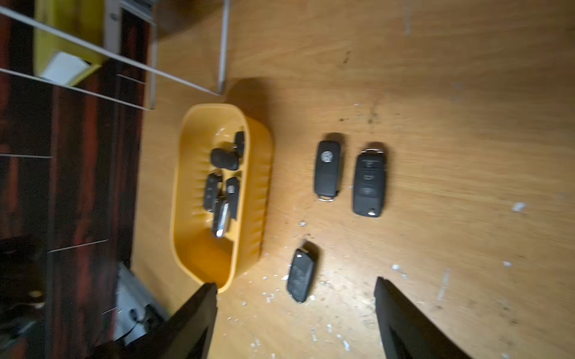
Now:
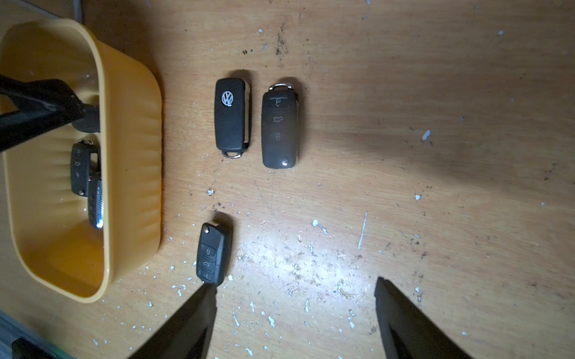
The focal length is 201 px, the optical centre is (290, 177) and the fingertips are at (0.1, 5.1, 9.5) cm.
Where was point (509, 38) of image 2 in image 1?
out of view
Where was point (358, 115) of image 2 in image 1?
[444, 180]
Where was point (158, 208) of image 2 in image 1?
[261, 230]
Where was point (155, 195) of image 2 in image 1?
[261, 220]
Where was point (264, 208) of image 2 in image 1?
[347, 245]
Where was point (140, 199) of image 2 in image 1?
[254, 223]
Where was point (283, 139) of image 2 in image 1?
[372, 193]
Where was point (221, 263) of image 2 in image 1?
[308, 284]
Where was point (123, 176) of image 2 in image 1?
[248, 206]
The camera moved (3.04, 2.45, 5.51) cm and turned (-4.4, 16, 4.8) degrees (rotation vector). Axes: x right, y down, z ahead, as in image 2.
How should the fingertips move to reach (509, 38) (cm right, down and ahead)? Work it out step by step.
In image 1: out of view, so can't triangulate
Estimated depth ≈ 13.4 cm
Right of the camera ≈ 14.6 cm
Down from the camera ≈ -8.7 cm
Offset = (right, down, depth) − fingertips = (14.6, -8.7, 13.4) − (0.1, 5.1, 9.5) = (14.5, -13.8, 3.9) cm
Between the fingers? no
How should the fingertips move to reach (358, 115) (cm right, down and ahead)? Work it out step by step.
In image 1: (444, 180)
Lens distortion: small, but non-square pixels can throw off triangulation
Estimated depth ≈ 16.6 cm
Right of the camera ≈ 5.6 cm
Down from the camera ≈ -4.8 cm
Offset = (right, down, depth) − fingertips = (5.6, -4.8, 16.6) − (0.1, 5.1, 9.5) = (5.5, -9.9, 7.1) cm
Between the fingers? no
